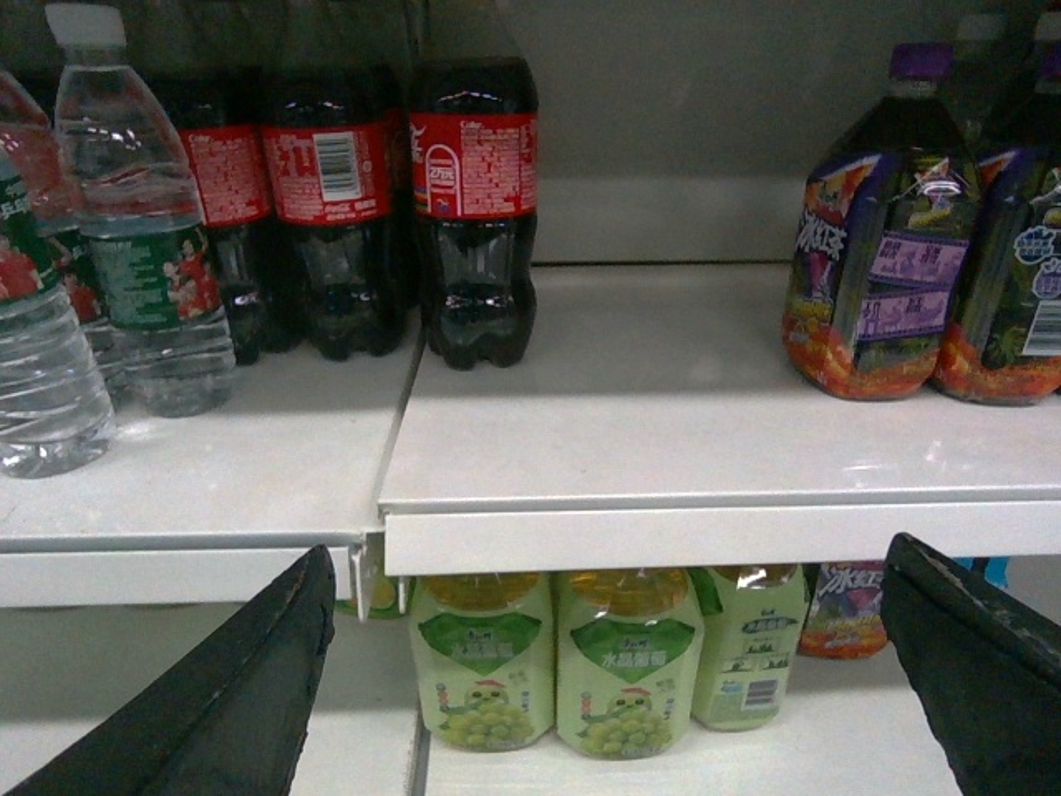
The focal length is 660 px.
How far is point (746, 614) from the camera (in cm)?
40.8
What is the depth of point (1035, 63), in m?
0.369
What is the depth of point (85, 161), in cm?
33.5
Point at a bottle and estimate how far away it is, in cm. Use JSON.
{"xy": [892, 194], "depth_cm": 35.3}
